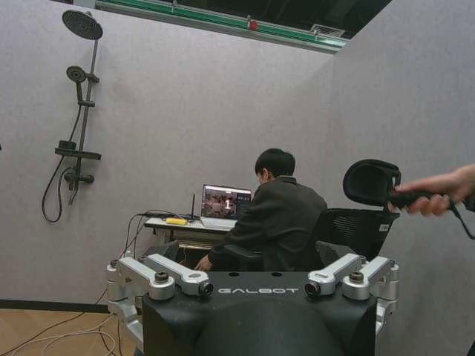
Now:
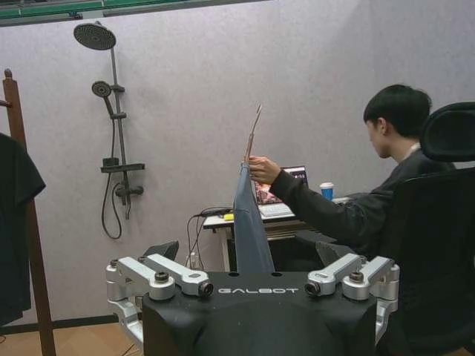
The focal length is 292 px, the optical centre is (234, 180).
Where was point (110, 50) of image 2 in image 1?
[95, 41]
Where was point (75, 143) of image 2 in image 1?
[34, 118]
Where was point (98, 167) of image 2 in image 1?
[52, 147]
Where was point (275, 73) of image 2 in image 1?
[243, 102]
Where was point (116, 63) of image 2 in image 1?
[97, 54]
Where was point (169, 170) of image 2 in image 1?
[124, 167]
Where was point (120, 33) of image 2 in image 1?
[108, 29]
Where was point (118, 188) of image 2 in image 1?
[68, 172]
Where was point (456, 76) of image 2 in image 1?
[382, 141]
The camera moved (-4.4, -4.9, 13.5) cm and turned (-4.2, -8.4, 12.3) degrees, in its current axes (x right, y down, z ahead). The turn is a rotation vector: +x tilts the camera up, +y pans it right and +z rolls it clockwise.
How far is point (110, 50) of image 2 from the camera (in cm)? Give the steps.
In image 1: (95, 41)
Lens distortion: small
Corrected for the turn = (95, 41) rotated by (4.2, 8.4, -12.3) degrees = (113, 52)
Disparity in x = 113 − 110 = 3 px, too small to triangulate
Depth ≈ 198.2 cm
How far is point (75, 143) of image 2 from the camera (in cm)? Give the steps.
In image 1: (34, 118)
Lens distortion: small
Corrected for the turn = (34, 118) rotated by (4.2, 8.4, -12.3) degrees = (79, 139)
Disparity in x = 79 − 75 = 4 px, too small to triangulate
Depth ≈ 205.9 cm
